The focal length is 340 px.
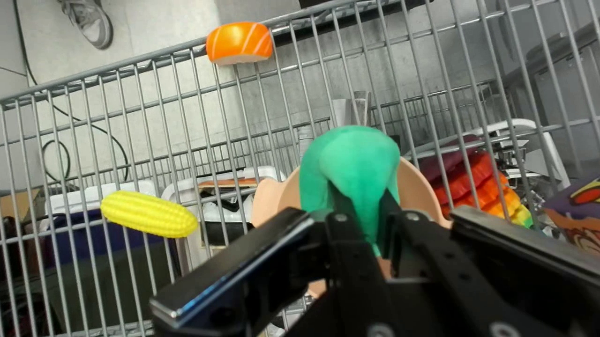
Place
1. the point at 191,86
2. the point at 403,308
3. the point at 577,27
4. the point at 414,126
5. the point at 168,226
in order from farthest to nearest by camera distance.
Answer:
the point at 191,86, the point at 414,126, the point at 577,27, the point at 168,226, the point at 403,308

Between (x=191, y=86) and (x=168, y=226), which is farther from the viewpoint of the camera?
(x=191, y=86)

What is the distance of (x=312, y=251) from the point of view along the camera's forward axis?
120mm

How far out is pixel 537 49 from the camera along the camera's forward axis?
0.73 m

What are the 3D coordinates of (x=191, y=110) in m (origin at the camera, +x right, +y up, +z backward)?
(-0.356, 0.193, -1.119)

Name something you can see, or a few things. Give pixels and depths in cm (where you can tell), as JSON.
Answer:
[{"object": "pot", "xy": [418, 192]}, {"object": "toy", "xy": [359, 158], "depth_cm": 16.0}]

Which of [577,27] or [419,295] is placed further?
[577,27]

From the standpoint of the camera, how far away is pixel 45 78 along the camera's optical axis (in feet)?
3.96

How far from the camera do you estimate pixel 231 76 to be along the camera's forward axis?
1.09 metres

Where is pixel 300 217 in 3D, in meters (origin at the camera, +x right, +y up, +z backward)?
(0.000, -0.017, -0.122)

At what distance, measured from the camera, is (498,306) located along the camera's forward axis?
0.08 metres

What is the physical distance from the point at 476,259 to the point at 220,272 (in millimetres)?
84

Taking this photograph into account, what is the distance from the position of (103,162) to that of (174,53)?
1006mm

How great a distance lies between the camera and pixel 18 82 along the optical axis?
3.851 feet

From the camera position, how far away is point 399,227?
12.3 cm

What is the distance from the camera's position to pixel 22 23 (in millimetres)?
1225

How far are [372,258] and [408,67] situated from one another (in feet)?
3.33

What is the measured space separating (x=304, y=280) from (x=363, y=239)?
0.03 metres
